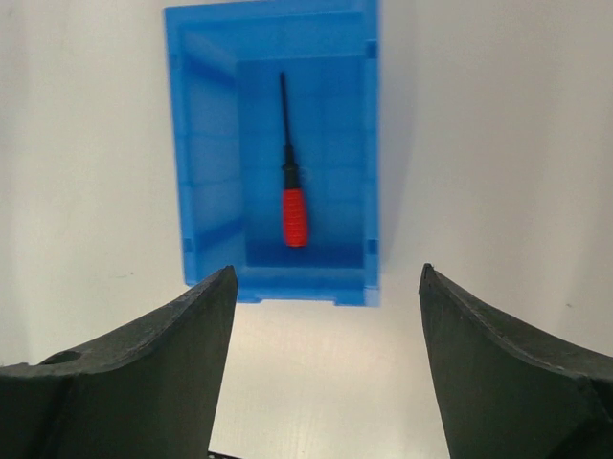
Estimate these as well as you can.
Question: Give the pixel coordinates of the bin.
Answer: column 210, row 182

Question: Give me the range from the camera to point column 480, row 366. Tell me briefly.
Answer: I'd say 88 millimetres.

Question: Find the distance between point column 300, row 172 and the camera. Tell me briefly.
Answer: Around 408 millimetres.

